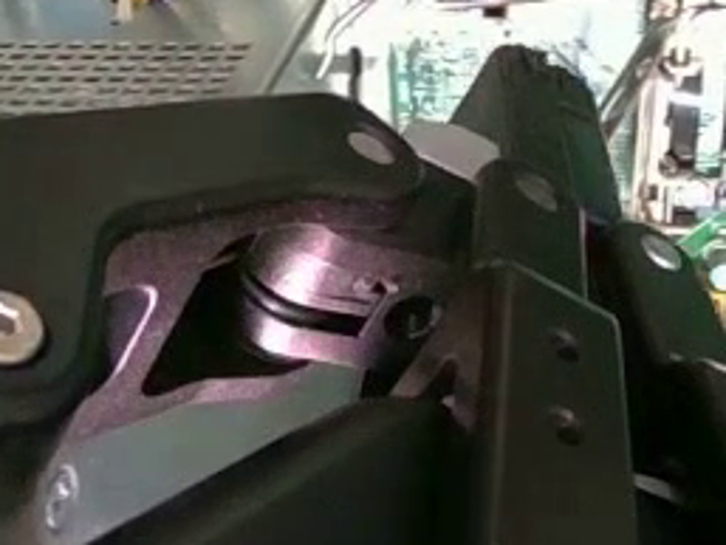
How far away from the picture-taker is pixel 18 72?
0.186 metres

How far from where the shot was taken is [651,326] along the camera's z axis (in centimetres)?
11.2

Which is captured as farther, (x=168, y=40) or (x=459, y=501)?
(x=168, y=40)

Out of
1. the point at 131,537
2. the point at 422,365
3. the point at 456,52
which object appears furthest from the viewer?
the point at 456,52

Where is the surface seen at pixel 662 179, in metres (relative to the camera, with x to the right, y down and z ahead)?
(0.060, -0.019, 0.219)

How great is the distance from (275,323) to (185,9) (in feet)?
0.351

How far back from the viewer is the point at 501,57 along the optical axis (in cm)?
15.9

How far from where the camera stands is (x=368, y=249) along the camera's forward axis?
11.1cm

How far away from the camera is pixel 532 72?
0.516 ft

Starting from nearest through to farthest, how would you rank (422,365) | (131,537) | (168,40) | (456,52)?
1. (131,537)
2. (422,365)
3. (168,40)
4. (456,52)

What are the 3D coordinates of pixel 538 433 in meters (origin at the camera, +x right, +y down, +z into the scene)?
(0.013, 0.012, 0.081)

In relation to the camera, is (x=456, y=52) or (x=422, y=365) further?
(x=456, y=52)

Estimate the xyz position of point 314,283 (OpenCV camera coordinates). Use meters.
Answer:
(-0.005, 0.001, 0.113)

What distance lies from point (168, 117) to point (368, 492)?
0.133ft

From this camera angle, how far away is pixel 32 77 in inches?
7.20

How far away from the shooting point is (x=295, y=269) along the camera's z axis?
112 mm

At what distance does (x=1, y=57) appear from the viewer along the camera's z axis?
191 millimetres

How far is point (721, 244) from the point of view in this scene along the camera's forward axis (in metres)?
0.224

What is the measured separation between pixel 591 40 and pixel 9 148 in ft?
0.469

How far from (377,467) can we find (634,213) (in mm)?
154

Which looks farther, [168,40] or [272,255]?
[168,40]

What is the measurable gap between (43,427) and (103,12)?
149mm

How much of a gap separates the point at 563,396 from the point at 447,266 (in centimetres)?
3.1
